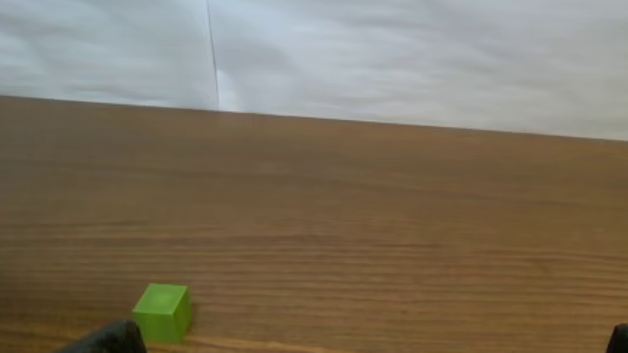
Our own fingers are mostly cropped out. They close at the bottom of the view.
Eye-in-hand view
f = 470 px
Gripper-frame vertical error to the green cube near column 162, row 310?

down 12.9 centimeters

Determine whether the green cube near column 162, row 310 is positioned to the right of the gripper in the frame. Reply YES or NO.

NO

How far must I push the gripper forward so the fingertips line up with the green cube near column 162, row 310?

15.7 centimeters

